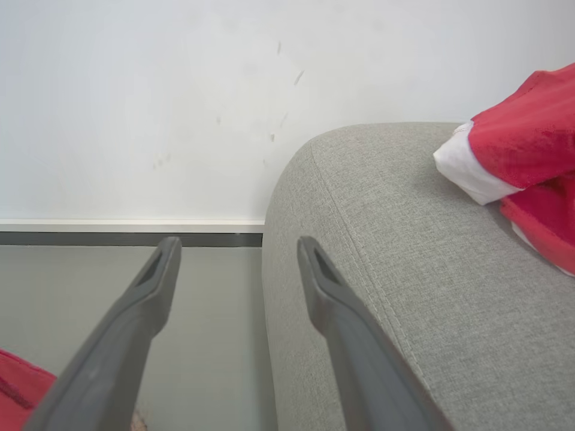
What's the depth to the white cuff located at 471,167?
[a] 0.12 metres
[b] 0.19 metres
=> [b] 0.19 metres
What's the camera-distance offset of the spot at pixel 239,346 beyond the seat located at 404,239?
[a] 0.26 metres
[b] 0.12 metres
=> [a] 0.26 metres
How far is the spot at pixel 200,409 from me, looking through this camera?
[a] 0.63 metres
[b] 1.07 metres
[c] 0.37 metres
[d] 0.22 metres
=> [c] 0.37 metres
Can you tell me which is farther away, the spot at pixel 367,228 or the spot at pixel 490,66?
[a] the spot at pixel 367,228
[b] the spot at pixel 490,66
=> [b] the spot at pixel 490,66
